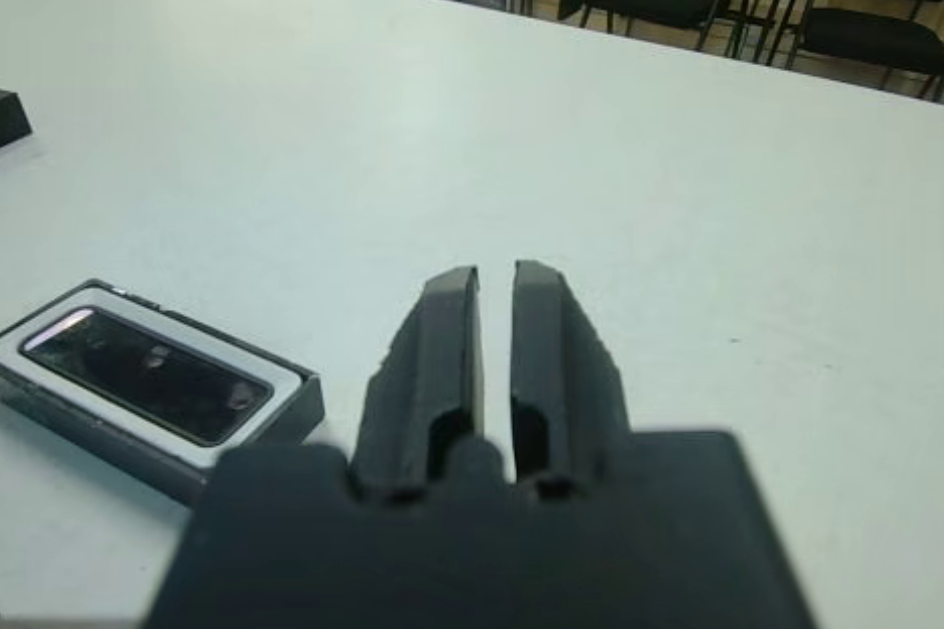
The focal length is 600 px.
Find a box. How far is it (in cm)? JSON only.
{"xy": [11, 371], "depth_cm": 19.0}
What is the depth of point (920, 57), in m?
1.846
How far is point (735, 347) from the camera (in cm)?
25.6
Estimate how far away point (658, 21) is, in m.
2.056
